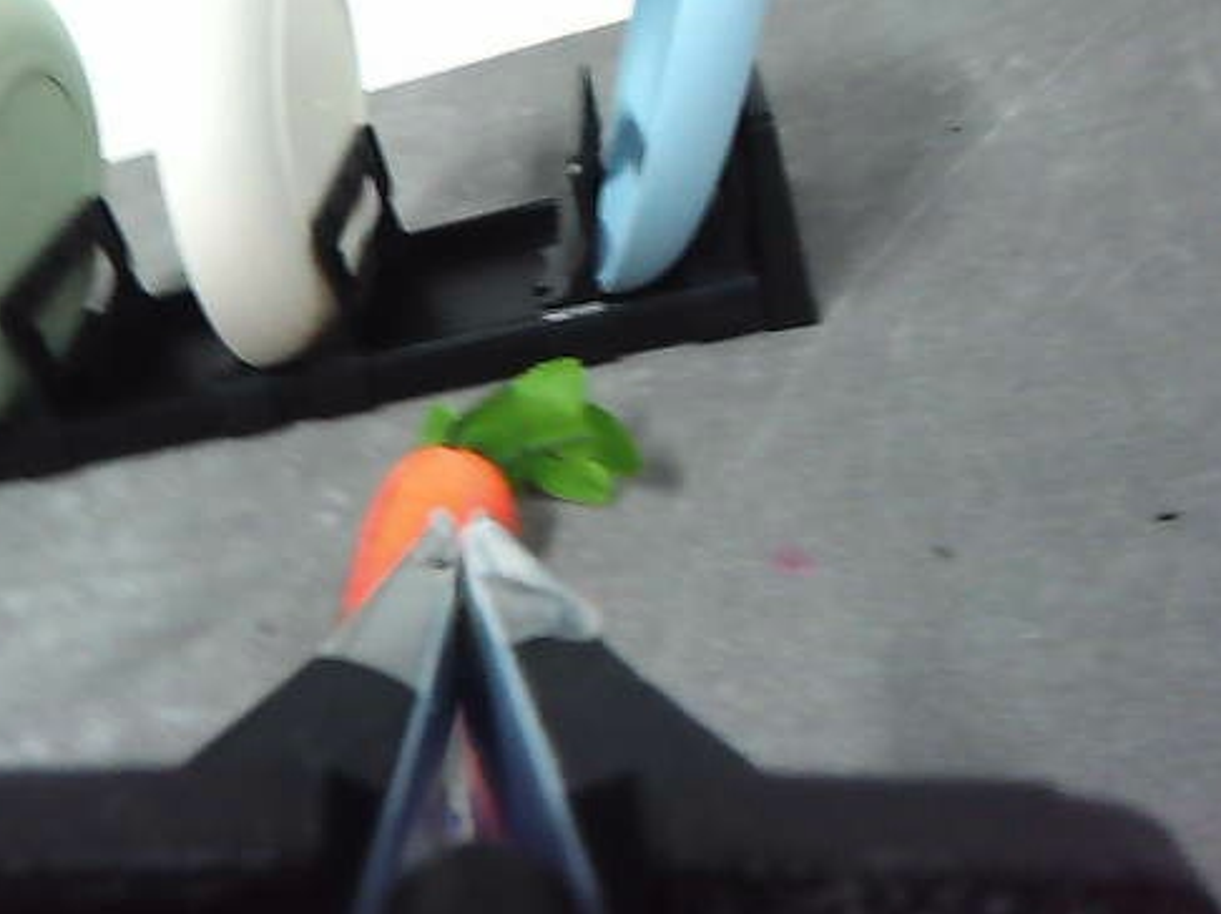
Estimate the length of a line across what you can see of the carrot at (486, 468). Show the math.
True size ≈ 8.6 cm
Edges: (363, 522), (612, 414)
Apparent size = √((612 − 363)² + (522 − 414)²) = 271 px
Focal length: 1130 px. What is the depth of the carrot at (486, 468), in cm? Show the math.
Distance from the camera = focal length × true size / apparent size = 1130 × 8.6 / 271 = 35.9 cm
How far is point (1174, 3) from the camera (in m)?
0.511
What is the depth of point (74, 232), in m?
0.486
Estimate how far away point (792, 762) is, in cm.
25.2
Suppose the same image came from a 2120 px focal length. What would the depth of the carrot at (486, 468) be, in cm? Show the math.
Distance from the camera = focal length × true size / apparent size = 2120 × 8.6 / 271 = 67.3 cm
